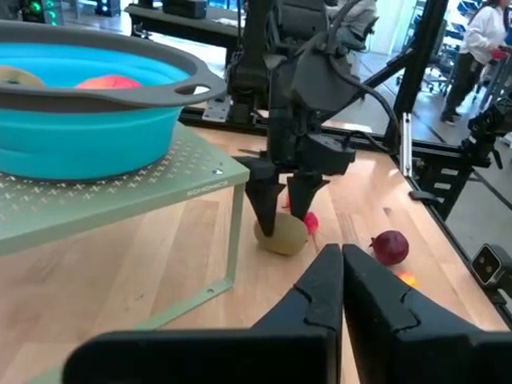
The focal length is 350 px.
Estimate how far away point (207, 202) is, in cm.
52.9
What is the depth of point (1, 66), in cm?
22.1
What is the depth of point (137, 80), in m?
0.332
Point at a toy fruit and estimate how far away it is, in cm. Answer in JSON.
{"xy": [390, 243], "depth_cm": 46.9}
